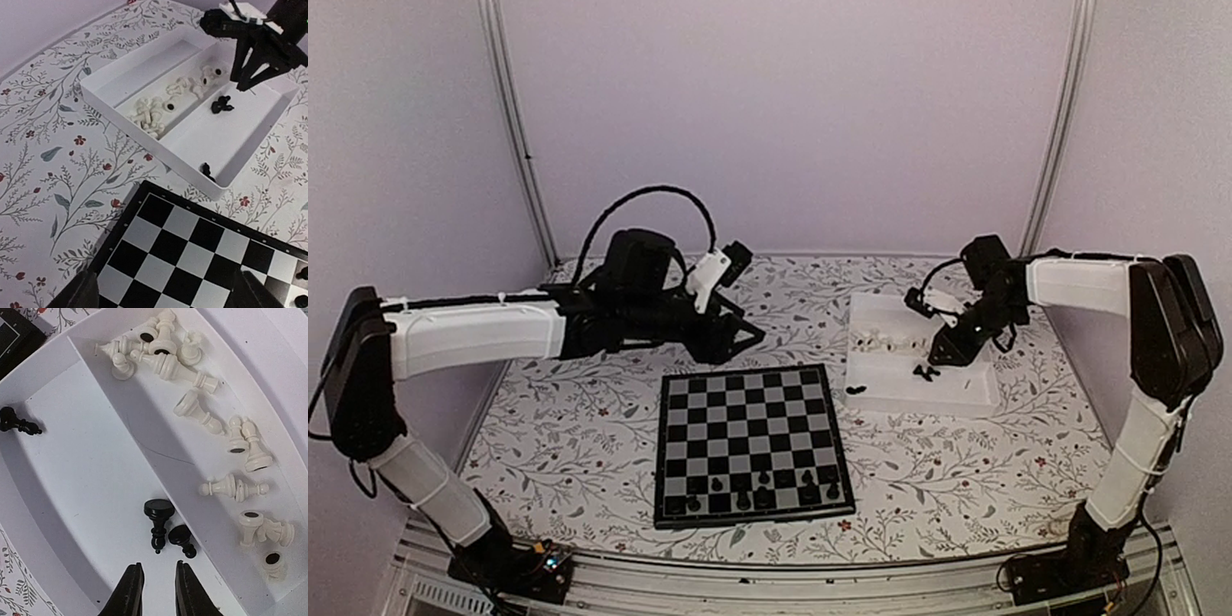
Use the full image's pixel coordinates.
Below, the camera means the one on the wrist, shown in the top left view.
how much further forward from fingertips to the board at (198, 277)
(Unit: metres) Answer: About 0.108 m.
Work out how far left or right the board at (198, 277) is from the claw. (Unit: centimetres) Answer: 3.5 cm to the right.
